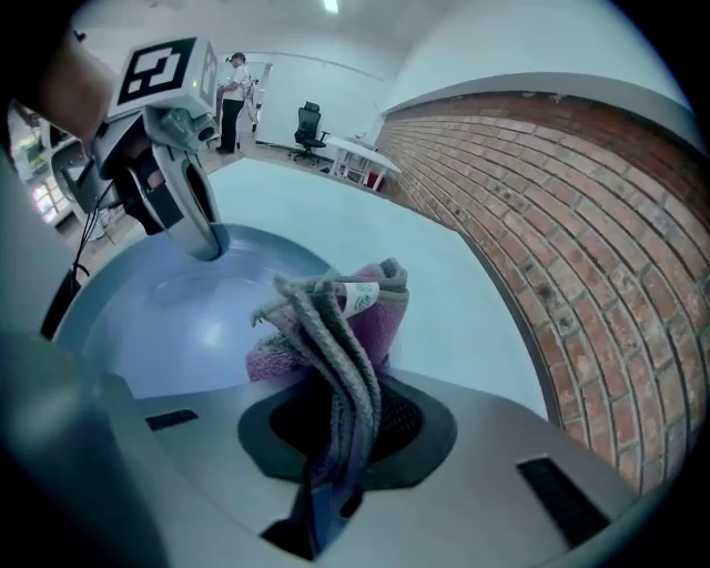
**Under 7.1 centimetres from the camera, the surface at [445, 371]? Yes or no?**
No

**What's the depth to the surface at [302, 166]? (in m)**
Approx. 0.392 metres

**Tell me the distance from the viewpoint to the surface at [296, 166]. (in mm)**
Approx. 378 millimetres

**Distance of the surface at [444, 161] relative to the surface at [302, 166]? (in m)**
Approx. 0.854 metres

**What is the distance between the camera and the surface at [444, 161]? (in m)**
Approx. 0.777 metres

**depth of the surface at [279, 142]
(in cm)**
Approx. 263.3 centimetres

